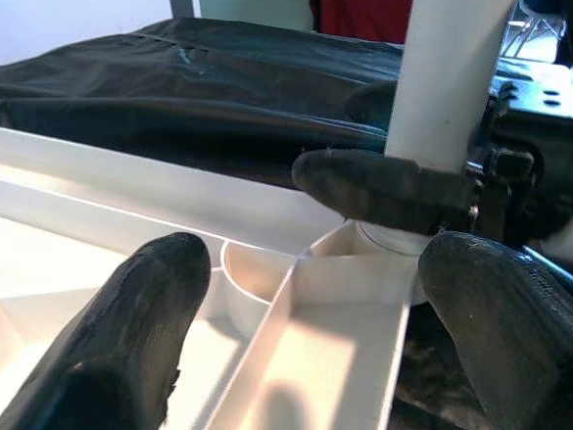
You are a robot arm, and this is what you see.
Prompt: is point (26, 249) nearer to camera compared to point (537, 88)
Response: no

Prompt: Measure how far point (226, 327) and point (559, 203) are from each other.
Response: 14.4 cm

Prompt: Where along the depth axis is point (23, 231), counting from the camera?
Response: 23.0 cm

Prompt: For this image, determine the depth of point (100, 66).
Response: 45.8 cm

